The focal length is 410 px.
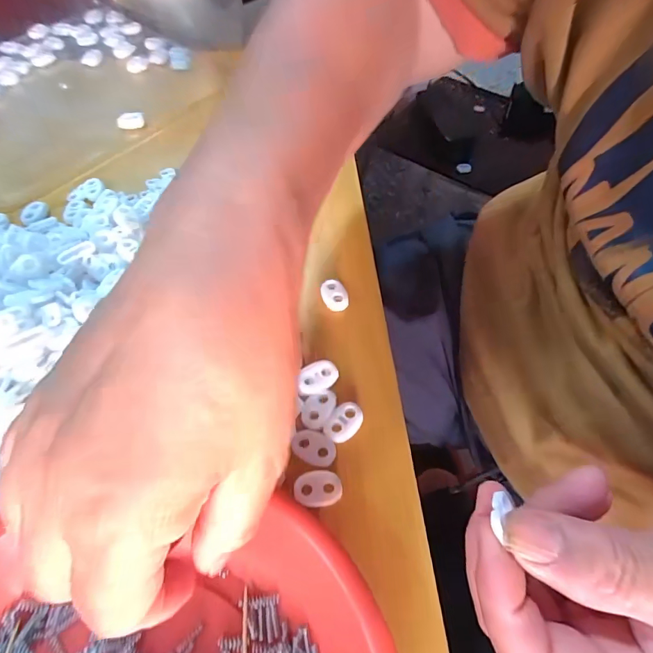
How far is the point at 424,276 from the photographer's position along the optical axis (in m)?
0.338

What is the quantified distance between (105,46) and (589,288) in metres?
0.511

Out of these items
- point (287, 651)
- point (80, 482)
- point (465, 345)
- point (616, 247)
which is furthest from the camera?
point (465, 345)

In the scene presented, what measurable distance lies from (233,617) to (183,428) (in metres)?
0.113

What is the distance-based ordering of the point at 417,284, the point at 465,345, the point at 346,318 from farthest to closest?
the point at 417,284 > the point at 465,345 > the point at 346,318

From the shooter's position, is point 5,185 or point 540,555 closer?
point 540,555

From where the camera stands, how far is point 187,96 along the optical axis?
374mm

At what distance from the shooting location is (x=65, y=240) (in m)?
0.262

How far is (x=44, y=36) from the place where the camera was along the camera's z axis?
1.464 feet

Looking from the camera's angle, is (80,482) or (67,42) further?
(67,42)

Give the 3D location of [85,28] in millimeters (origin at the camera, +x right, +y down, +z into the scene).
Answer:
(-268, -332, 457)

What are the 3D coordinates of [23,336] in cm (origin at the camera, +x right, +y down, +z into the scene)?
(-15.3, 0.5, 20.8)

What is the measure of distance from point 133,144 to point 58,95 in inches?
4.46

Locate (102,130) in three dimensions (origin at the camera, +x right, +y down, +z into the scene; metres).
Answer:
(-0.191, -0.167, 0.350)

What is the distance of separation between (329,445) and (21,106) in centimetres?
40.9

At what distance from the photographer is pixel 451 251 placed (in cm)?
35.1

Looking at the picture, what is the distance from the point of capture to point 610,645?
12.3cm

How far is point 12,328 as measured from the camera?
0.207 meters

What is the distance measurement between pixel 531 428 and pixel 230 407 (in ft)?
0.682

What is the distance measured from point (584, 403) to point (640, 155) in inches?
4.69

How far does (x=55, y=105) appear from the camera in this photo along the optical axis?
1.209ft

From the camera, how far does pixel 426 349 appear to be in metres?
0.317

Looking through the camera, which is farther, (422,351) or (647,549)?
(422,351)
